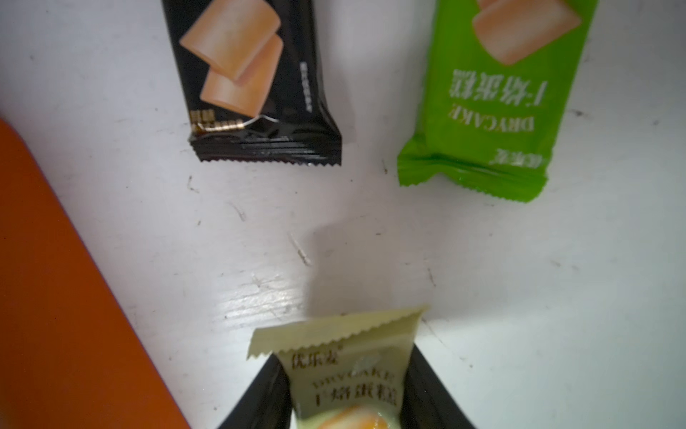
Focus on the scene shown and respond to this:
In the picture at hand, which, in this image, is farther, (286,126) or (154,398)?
(154,398)

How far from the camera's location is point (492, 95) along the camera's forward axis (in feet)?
0.24

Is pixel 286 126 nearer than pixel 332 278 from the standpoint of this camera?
Yes

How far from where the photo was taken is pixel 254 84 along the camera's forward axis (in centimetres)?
7.5

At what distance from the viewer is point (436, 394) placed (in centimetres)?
6.5

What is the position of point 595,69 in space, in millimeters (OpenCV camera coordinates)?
(88, -46, 83)

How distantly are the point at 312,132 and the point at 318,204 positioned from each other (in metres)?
0.03

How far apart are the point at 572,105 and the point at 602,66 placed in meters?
0.01

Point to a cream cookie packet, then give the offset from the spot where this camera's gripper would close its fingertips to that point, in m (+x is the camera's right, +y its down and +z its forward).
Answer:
(348, 386), offset (0.001, -0.004, -0.025)

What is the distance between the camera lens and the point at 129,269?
0.10 meters

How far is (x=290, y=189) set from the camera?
0.308ft

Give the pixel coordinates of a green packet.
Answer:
(494, 93)

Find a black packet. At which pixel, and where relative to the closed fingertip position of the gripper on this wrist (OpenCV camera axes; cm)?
[253, 82], offset (-2.9, -8.9, -2.0)

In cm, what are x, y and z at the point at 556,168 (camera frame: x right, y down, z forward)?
(8.1, -1.5, 9.1)

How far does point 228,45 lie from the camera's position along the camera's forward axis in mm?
71

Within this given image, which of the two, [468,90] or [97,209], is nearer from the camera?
[468,90]

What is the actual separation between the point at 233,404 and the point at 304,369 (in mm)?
83

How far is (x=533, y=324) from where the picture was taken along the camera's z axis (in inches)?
4.18

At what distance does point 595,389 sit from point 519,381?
0.119 feet

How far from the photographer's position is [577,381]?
0.11 m
